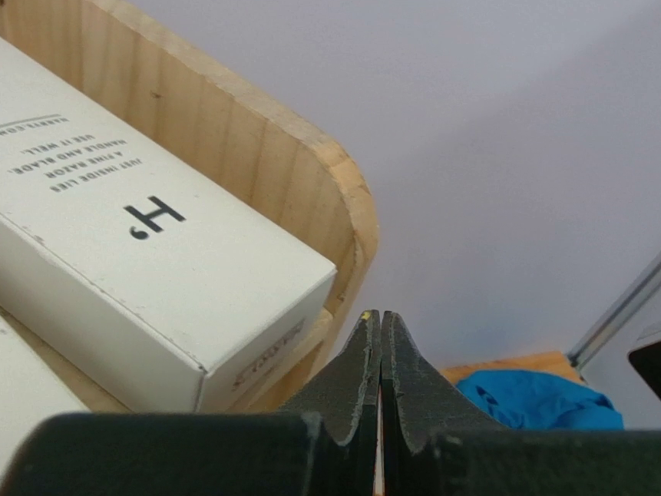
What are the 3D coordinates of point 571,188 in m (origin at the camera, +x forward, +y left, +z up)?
(0.582, -0.294, 0.073)

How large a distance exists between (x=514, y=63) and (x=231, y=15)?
0.820 ft

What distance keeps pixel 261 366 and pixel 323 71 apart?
0.304 meters

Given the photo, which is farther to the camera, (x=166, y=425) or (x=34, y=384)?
(x=34, y=384)

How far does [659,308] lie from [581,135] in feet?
1.383

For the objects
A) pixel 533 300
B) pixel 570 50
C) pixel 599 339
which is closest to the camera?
pixel 570 50

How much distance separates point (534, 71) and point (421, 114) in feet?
0.384

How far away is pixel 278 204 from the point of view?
17.9cm

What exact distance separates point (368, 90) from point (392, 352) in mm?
353

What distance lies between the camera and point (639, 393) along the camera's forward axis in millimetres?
791

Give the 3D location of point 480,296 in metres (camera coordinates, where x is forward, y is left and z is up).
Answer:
(0.681, -0.212, -0.068)

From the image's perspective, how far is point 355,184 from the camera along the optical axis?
166mm

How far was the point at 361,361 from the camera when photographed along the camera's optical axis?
0.104 metres

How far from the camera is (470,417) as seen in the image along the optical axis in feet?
0.242

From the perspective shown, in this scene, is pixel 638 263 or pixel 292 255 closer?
pixel 292 255

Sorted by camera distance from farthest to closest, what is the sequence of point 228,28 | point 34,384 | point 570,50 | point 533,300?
point 533,300
point 570,50
point 228,28
point 34,384

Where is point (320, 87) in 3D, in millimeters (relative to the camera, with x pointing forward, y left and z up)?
(412, 7, 130)

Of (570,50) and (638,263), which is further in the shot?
(638,263)

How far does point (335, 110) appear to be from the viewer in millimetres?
429

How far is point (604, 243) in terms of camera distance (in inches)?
27.01

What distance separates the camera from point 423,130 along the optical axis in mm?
466

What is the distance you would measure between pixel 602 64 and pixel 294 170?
0.439 meters

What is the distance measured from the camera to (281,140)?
0.169 m
